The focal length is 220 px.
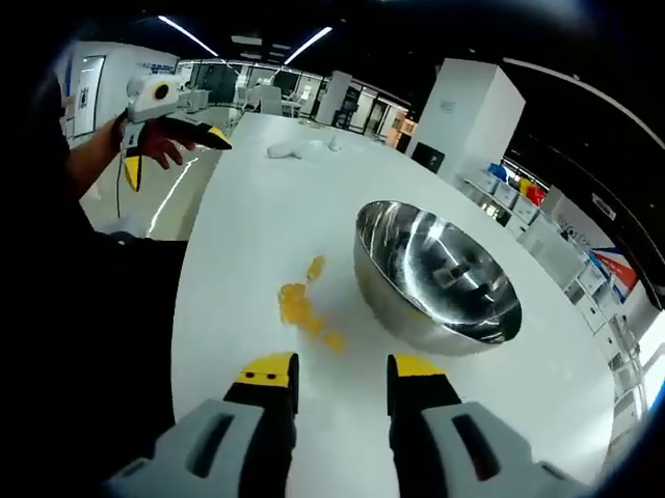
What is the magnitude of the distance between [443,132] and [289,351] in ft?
10.900

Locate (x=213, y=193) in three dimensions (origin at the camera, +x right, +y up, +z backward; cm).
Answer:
(-22.0, 9.6, -31.6)

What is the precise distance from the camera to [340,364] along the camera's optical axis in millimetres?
171

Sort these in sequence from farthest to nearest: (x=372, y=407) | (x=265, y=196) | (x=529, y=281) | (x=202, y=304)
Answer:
(x=529, y=281), (x=265, y=196), (x=202, y=304), (x=372, y=407)

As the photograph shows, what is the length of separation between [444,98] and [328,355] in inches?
141.33

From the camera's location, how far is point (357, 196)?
483 mm

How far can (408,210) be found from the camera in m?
0.261

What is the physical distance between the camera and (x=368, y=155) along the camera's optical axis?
97.0cm

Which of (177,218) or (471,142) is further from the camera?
(471,142)

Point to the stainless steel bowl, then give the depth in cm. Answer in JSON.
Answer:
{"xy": [436, 275], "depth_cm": 24.5}

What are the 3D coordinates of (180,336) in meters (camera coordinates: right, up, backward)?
(-0.137, -0.073, -0.136)

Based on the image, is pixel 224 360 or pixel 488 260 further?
pixel 488 260

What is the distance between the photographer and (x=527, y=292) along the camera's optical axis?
41.7 cm

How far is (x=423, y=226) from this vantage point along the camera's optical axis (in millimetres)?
263

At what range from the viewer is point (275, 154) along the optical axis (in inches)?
20.94

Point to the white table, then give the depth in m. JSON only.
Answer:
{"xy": [249, 208], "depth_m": 0.314}

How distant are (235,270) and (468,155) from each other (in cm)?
310.8

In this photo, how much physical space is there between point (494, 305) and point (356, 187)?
42.4 cm

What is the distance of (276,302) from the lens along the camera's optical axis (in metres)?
0.203
